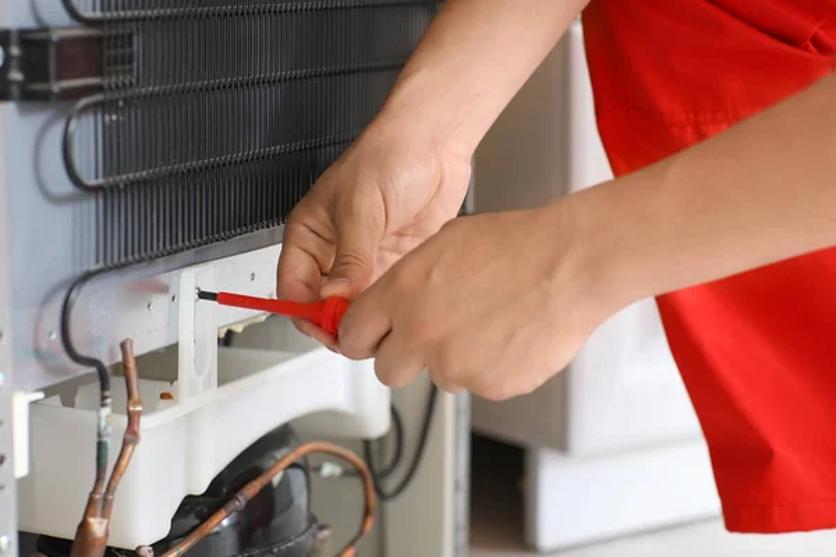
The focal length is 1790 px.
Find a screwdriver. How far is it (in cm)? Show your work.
Location: (287, 308)
Opposite edges: (198, 294), (342, 316)
Span in the image = sqrt((342 - 198)^2 + (316 - 294)^2) = 146 px
Physical span ≈ 9.1 cm
Depth = focal length * physical span / span in the image = 1790 * 9.1 / 146 = 111.6 cm
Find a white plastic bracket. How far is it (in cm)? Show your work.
Location: (197, 336)
Opposite edges: (195, 396), (198, 268)
Span in the image = sqrt((198 - 195)^2 + (396 - 268)^2) = 128 px
Physical span ≈ 8.7 cm
Depth = focal length * physical span / span in the image = 1790 * 8.7 / 128 = 121.7 cm
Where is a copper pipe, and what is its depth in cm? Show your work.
Location: (130, 429)
Opposite edges: (109, 520), (133, 341)
Span in the image = sqrt((133 - 109)^2 + (520 - 341)^2) = 181 px
Physical span ≈ 11.4 cm
Depth = focal length * physical span / span in the image = 1790 * 11.4 / 181 = 112.7 cm
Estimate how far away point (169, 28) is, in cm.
113.6
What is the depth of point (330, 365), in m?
1.42
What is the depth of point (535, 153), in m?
1.80
